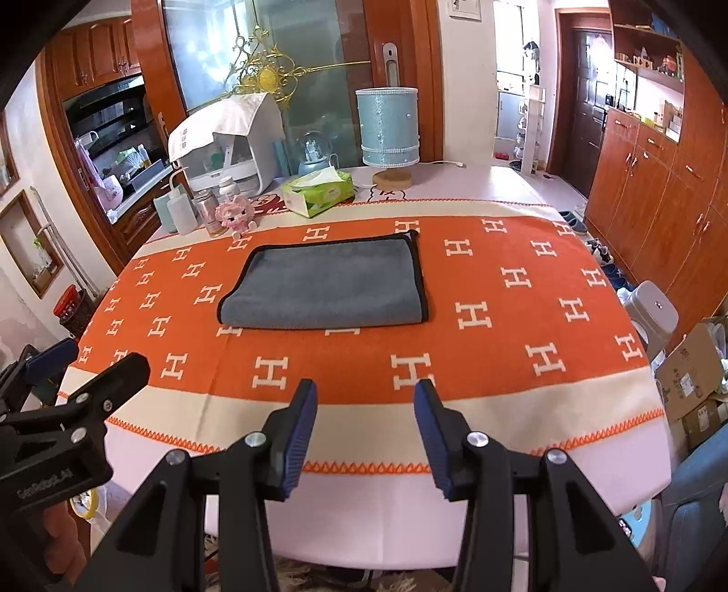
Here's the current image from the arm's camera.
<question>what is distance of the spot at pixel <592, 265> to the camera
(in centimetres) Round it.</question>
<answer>39 cm</answer>
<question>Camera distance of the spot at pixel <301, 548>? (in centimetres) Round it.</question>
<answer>19 cm</answer>
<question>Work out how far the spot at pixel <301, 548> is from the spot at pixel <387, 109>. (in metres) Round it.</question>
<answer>0.71 m</answer>
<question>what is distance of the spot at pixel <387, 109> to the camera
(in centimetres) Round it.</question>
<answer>46 cm</answer>
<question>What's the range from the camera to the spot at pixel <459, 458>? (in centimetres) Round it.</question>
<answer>8 cm</answer>
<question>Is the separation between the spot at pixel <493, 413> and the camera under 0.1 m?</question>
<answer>No</answer>
